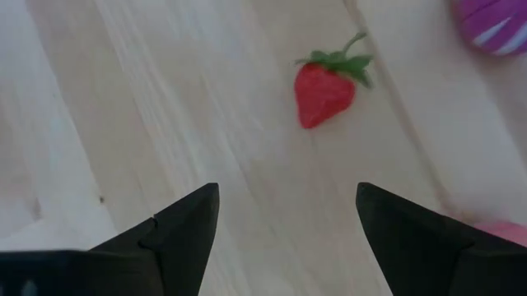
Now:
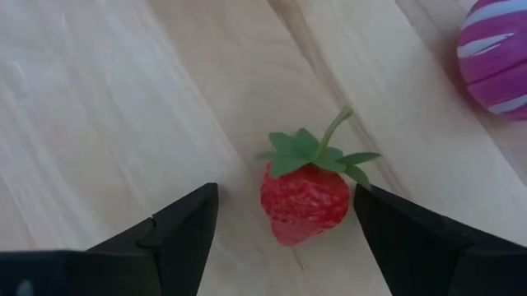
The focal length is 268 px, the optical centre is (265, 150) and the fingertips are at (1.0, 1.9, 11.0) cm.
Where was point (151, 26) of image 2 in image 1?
out of view
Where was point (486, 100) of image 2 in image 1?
[472, 35]
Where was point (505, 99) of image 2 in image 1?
[485, 30]
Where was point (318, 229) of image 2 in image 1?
[327, 114]
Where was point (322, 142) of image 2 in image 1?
[341, 52]
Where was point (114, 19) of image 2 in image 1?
out of view
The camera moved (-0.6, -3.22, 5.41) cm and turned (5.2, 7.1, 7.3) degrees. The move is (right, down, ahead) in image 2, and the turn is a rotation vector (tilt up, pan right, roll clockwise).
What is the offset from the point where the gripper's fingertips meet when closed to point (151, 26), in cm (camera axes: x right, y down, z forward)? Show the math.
Match in image 1: out of view, so can't triangulate
Depth by eye ~ 11.6 cm
Right of the camera = (x - centre x) * depth / focal length = (151 - 265) * 11.6 / 268 = -4.9 cm
Down from the camera = (y - centre y) * depth / focal length = (26 - 150) * 11.6 / 268 = -5.4 cm
From the fingertips = (right, down, depth) - fingertips = (-4.9, -5.4, 11.6) - (1.0, 1.9, 11.0) = (-5.9, -7.3, 0.6) cm
Between the fingers? no
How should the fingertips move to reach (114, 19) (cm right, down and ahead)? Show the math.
Match in image 1: out of view, so can't triangulate
Depth by eye ~ 11.7 cm
Right of the camera = (x - centre x) * depth / focal length = (114 - 265) * 11.7 / 268 = -6.6 cm
Down from the camera = (y - centre y) * depth / focal length = (19 - 150) * 11.7 / 268 = -5.7 cm
From the fingertips = (right, down, depth) - fingertips = (-6.6, -5.7, 11.7) - (1.0, 1.9, 11.0) = (-7.6, -7.6, 0.7) cm
Between the fingers? no
